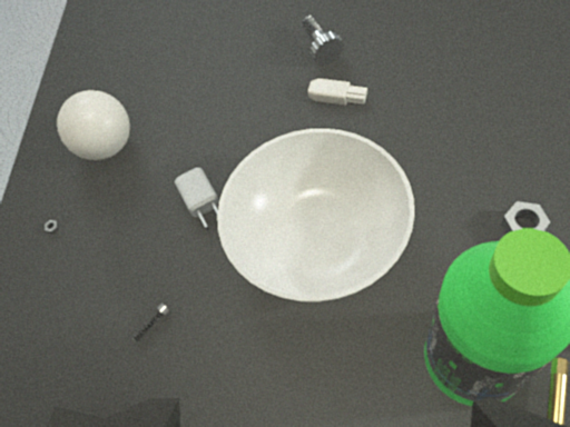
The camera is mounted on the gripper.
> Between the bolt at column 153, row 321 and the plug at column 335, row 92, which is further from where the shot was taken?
The plug
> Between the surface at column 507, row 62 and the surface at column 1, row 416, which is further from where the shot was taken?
The surface at column 507, row 62
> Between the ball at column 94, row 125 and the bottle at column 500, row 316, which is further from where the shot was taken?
The ball
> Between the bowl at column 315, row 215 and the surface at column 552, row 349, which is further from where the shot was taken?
The bowl at column 315, row 215
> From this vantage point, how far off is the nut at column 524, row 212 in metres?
0.395 m
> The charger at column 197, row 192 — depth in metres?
0.430 m
